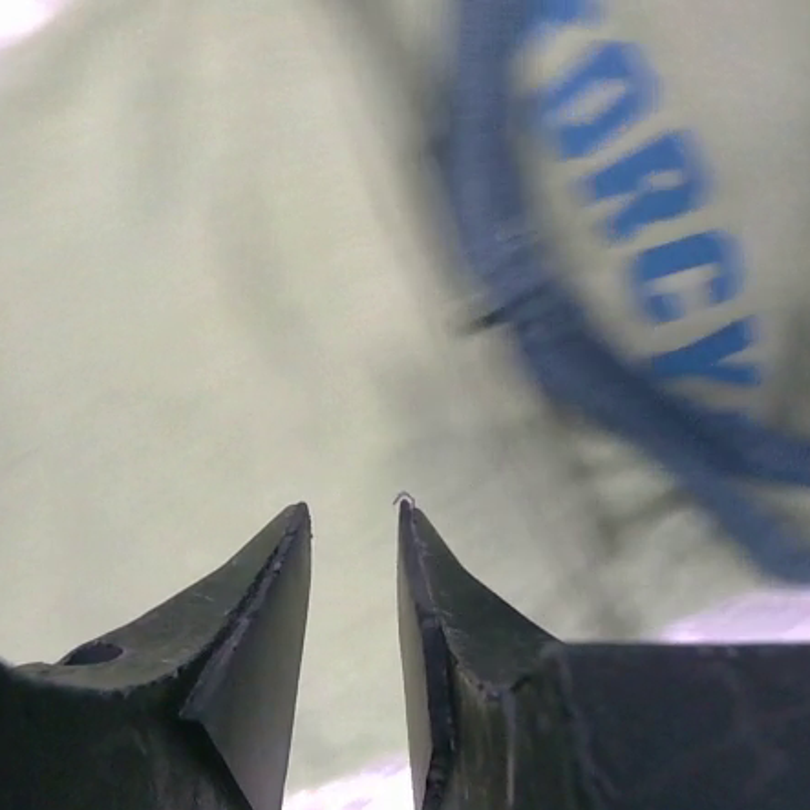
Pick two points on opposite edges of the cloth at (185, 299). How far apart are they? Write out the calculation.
Real span ≈ 22.2 cm
Edge pixels: (36, 36), (398, 674)
Span in pixels = √((398 - 36)² + (674 - 36)²) = 734 px
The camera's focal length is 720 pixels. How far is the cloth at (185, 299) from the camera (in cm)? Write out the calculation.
Distance = focal length · real span / span in pixels = 720 · 22.2 / 734 = 21.8 cm
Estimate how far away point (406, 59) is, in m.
0.183
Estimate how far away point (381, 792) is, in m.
0.261
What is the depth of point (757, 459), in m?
0.192
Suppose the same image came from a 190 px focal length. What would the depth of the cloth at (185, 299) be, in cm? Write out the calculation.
Distance = focal length · real span / span in pixels = 190 · 22.2 / 734 = 5.7 cm
